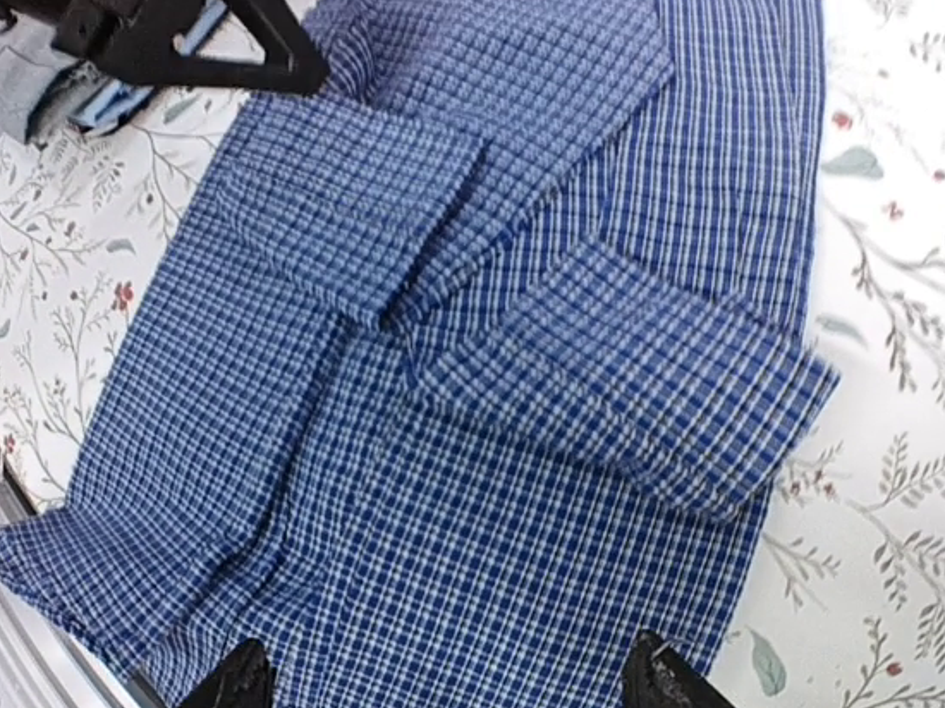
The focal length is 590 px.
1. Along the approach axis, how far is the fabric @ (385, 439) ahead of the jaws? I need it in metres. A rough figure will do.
0.12 metres
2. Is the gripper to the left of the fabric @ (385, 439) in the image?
no
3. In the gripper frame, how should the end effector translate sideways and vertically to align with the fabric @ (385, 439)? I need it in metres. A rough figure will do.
0.02 metres left / 0.03 metres down
